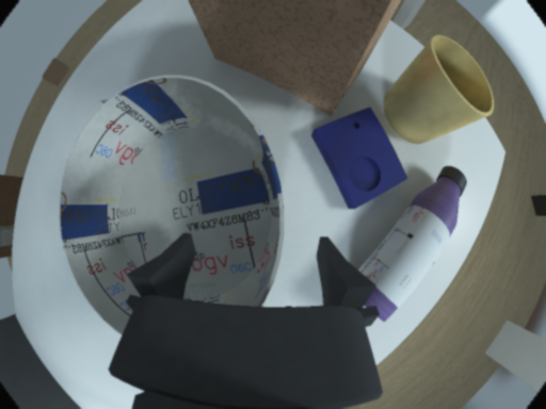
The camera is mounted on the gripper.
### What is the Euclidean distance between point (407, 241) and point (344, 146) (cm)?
roughly 8.6 cm

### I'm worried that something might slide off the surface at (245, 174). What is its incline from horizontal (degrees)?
roughly 0 deg

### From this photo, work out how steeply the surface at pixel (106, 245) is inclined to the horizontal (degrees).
roughly 81 deg

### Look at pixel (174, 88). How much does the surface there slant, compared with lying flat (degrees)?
roughly 89 deg

